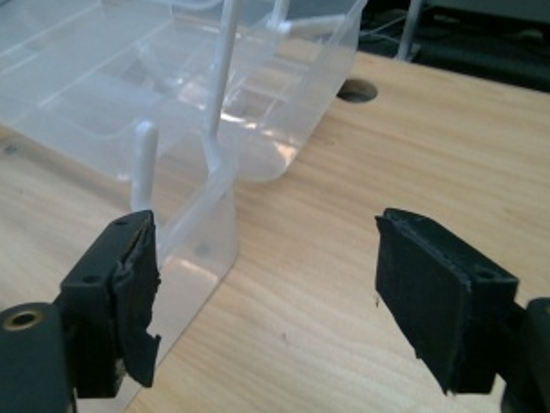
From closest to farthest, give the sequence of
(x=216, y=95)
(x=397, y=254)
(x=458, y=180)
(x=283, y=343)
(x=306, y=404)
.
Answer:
(x=397, y=254) < (x=216, y=95) < (x=306, y=404) < (x=283, y=343) < (x=458, y=180)

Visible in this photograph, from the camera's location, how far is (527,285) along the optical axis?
293mm

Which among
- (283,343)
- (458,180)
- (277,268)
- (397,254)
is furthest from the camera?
(458,180)

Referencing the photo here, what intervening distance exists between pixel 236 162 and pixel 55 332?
0.592ft

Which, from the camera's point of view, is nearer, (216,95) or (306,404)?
(216,95)

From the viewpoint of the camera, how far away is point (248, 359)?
0.250 meters

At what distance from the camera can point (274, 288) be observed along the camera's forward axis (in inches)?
11.22

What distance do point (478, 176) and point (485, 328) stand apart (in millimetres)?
329

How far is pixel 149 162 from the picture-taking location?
18.1 centimetres

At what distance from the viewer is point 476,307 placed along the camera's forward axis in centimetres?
7.0

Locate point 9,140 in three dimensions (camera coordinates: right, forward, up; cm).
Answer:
(-28.6, 39.5, 7.1)

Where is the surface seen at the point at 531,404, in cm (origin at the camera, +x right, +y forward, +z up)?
(3.9, 6.5, -3.1)

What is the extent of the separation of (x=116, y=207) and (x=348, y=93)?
0.283 meters

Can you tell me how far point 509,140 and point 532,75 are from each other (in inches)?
61.34

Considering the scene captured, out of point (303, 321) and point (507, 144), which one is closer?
point (303, 321)

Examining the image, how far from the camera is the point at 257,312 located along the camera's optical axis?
272 mm

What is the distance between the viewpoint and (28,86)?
0.921 feet

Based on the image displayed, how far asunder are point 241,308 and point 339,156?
180 mm

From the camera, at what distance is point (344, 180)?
0.360 metres

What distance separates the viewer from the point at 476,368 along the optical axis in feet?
0.243

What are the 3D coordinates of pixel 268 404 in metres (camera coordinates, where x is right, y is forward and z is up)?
(-0.004, 0.233, -0.118)

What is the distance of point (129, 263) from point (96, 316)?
0.012 metres
